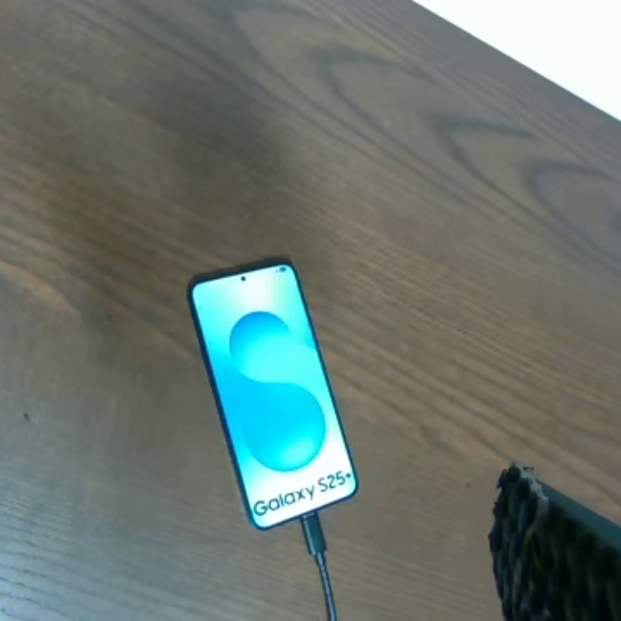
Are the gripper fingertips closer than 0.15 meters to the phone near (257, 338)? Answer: No.
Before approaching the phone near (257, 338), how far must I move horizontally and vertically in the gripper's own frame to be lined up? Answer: 0.011 meters to the right, 0.102 meters down.
